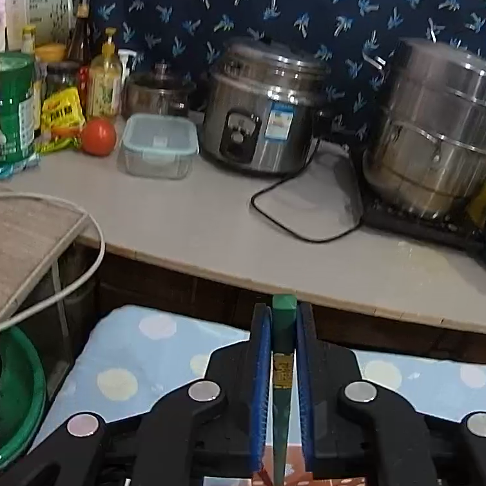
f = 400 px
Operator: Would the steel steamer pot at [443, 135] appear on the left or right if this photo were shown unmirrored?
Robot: right
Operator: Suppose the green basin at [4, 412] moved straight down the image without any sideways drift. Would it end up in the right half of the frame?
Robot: no
